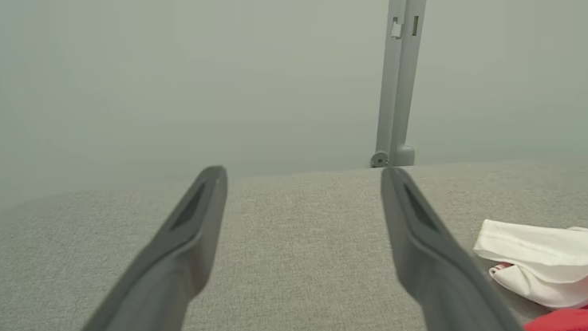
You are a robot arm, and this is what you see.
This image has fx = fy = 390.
> Which sits further from the lens, point (12, 260) or point (100, 28)? Reply in plain English.
Point (100, 28) is more distant.
> How far is point (279, 210) from where the picture was taken? In m, please. Reply in plain English.
The camera is 0.394 m from point (279, 210).
> Work out how far point (129, 176) is from the camera's viewpoint. In m, please. Reply in plain English.
It's roughly 0.757 m from the lens.
> Check: point (4, 5) nearer than 0.3 m to camera? Return a boolean.
false
> Quick one: point (137, 236) nearer the lens than point (250, 312)? Return a boolean.
false
> How far is point (250, 312) to point (100, 28)? In m, please. Reply in plain English.
Approximately 0.558 m.
